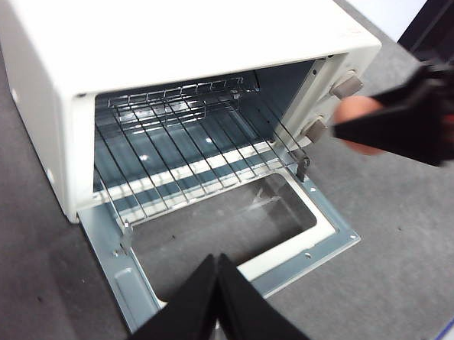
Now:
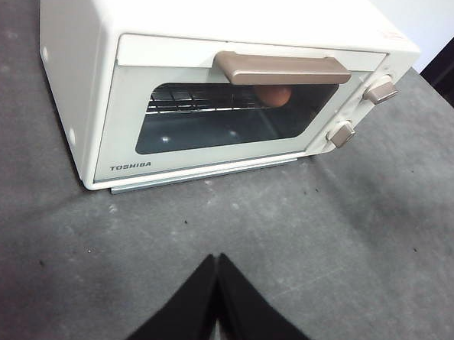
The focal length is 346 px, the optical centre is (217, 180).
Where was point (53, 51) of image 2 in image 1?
[21, 94]
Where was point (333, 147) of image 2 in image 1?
[309, 141]
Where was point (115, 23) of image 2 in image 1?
[66, 85]
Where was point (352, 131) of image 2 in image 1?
[326, 124]
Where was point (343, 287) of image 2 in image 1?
[330, 277]
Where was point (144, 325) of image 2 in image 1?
on the gripper
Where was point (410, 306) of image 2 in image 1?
[397, 285]
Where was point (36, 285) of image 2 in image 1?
[37, 321]
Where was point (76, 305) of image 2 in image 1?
[77, 334]
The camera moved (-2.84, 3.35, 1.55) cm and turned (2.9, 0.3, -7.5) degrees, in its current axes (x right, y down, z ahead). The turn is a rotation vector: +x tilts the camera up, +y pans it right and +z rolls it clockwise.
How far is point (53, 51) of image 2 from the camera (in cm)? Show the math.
Same point in image 1: (21, 94)
Lens distortion: small
Without the rotation = (21, 94) rotated by (-2.9, -0.3, 7.5) degrees = (33, 88)
Shift in y = 88 - 51 = 37 px
Pixels from centre = 88 - 180 = -92 px
Depth = (focal length * move down - pixels from centre * move ahead) / shift = (346 * 3.35 - (-92) * 1.55) / 37 = (1159.1 - (-142.6)) / 37 = 1301.7 / 37 = 35.2 cm
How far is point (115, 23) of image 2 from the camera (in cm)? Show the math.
Same point in image 1: (66, 85)
Lens distortion: small
Without the rotation = (66, 85) rotated by (-2.9, -0.3, 7.5) degrees = (78, 85)
Shift in y = 85 - 23 = 62 px
Pixels from centre = 85 - 180 = -95 px
Depth = (focal length * move down - pixels from centre * move ahead) / shift = (346 * 3.35 - (-95) * 1.55) / 62 = (1159.1 - (-147.25)) / 62 = 1306.35 / 62 = 21.1 cm
